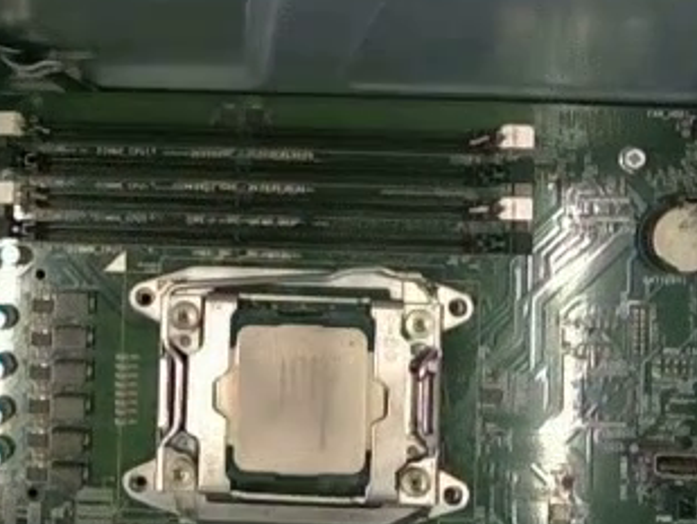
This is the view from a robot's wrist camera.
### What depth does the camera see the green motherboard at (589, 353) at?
11.2 in from the camera.

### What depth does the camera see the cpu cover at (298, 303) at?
10.6 in from the camera.

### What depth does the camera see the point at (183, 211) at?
10.5 in from the camera.

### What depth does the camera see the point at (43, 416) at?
10.3 in from the camera.

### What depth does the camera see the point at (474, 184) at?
10.9 in from the camera.

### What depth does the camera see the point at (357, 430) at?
10.5 in from the camera.

